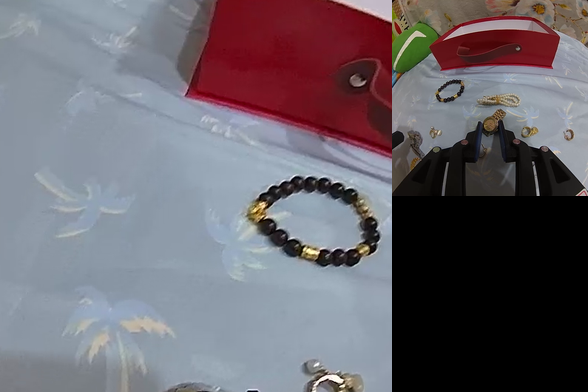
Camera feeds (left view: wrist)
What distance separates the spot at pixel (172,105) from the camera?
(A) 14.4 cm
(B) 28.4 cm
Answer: B
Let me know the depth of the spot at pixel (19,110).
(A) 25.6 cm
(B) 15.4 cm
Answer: A
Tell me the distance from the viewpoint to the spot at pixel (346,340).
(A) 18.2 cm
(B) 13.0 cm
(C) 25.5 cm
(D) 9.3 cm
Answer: A
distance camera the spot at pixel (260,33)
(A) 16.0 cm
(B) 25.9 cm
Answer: B
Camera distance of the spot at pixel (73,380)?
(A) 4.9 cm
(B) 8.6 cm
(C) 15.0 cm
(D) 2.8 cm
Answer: C
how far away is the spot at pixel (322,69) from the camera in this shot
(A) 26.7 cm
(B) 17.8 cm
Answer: A
